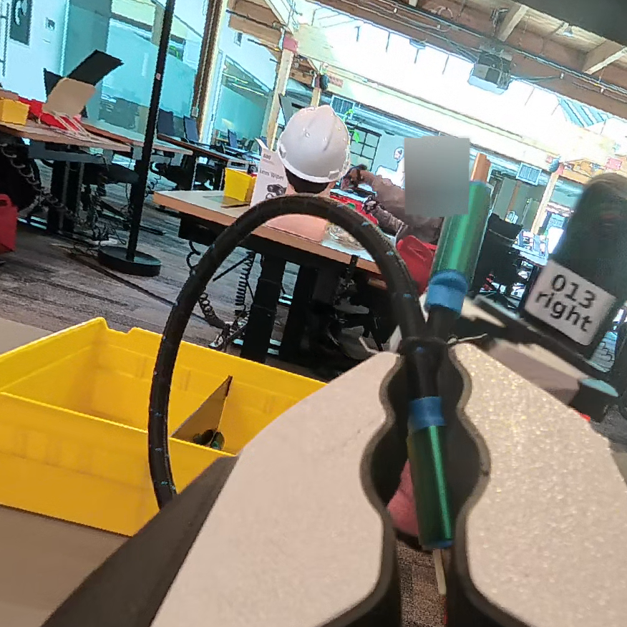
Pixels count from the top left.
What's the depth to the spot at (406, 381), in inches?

5.2 inches

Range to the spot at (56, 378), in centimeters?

59.0 centimeters

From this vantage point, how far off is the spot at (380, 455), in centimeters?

9.3 centimeters

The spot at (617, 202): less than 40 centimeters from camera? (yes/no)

Yes

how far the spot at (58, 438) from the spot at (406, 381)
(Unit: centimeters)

39.2 centimeters

